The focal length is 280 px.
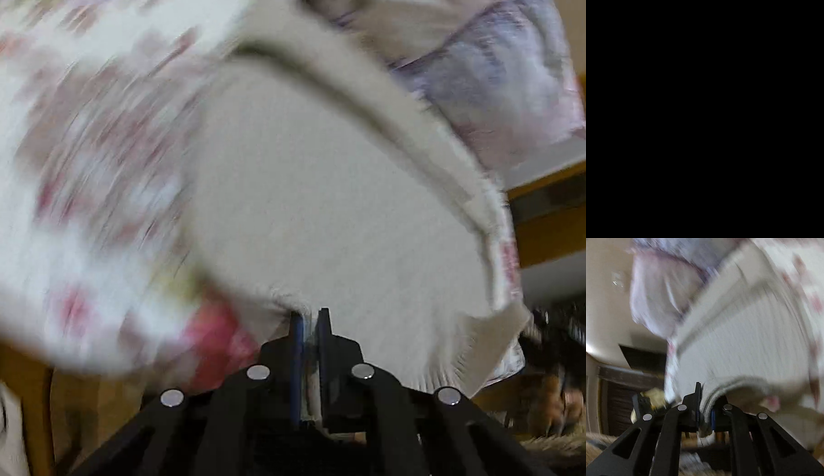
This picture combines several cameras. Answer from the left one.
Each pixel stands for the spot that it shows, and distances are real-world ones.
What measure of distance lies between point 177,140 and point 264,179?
69 mm

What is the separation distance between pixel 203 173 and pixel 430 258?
0.839 ft

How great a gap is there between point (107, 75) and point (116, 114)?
4.2 cm

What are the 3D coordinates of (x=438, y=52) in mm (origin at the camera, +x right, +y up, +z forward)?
(243, 327, 359)

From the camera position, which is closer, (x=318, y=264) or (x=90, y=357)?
(x=90, y=357)

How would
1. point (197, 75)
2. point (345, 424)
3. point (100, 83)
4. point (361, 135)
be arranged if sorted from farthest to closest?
1. point (361, 135)
2. point (197, 75)
3. point (100, 83)
4. point (345, 424)

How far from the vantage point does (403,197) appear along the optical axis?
295mm

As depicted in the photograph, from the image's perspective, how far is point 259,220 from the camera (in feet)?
0.610

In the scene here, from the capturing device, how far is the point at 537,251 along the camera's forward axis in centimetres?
134.4

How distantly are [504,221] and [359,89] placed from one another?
57.8cm

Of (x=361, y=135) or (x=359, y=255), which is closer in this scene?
(x=359, y=255)

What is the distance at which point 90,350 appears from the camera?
0.095m

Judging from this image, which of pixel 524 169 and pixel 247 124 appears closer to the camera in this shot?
pixel 247 124

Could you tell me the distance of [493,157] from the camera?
511 millimetres

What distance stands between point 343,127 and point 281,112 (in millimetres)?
73

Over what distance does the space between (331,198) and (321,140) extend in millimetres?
58

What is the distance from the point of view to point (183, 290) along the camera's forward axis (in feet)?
0.428

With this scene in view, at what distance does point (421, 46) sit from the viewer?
1.099 feet

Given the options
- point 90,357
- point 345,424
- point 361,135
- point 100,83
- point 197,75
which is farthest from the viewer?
point 361,135

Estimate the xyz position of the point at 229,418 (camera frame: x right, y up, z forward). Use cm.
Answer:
(-1.8, -4.8, 6.2)

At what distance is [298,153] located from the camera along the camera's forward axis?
0.223 metres

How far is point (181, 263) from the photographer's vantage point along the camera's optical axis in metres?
0.135

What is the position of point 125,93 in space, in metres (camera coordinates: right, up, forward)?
(-0.110, 0.094, 0.141)
